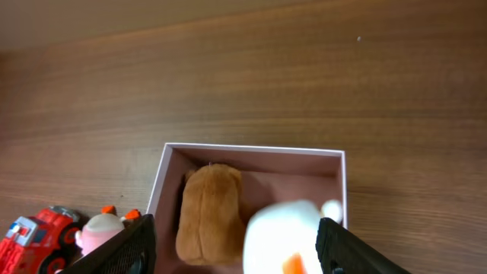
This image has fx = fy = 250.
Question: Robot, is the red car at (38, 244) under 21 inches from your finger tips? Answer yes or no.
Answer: yes

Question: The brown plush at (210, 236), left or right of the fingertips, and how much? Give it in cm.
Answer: 3.0 centimeters left

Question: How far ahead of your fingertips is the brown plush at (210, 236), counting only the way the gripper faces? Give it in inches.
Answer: 4.0 inches

